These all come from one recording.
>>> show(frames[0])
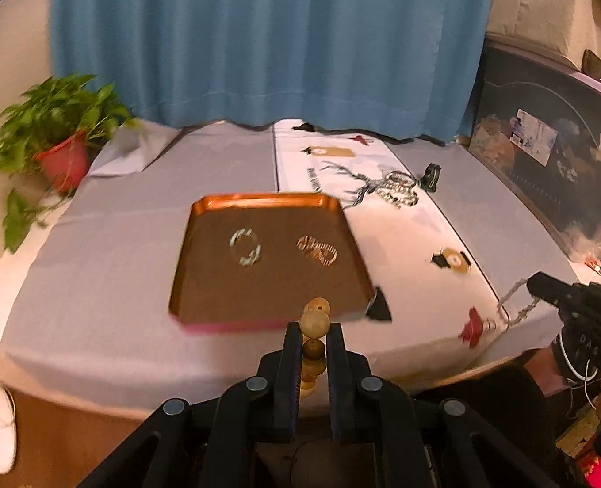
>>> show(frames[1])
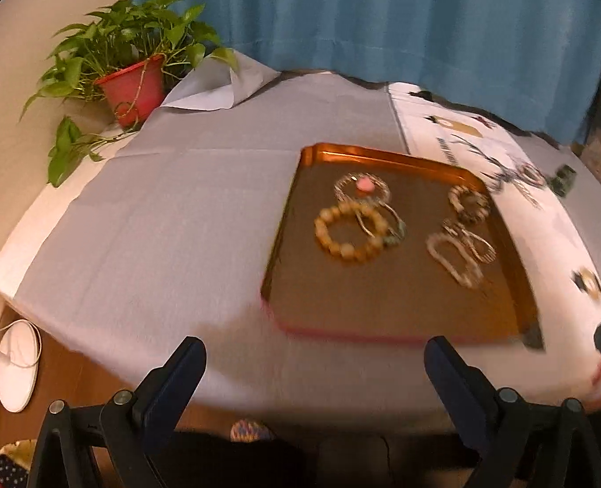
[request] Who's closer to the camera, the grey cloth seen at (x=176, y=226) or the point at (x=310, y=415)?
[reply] The point at (x=310, y=415).
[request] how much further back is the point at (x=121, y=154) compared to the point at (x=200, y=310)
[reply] Around 0.191 metres.
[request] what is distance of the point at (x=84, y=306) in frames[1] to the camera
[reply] Around 0.208 metres.
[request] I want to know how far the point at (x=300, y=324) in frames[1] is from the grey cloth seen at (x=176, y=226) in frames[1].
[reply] Around 0.173 metres.
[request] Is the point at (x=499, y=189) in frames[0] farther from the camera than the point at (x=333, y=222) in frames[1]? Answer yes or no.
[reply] Yes.
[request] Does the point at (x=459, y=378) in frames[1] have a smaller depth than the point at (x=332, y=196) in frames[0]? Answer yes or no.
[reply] Yes.
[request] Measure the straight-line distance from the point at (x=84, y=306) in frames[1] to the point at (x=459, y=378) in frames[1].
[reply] Around 0.307 metres.
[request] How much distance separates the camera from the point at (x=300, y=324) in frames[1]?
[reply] Around 0.202 metres.
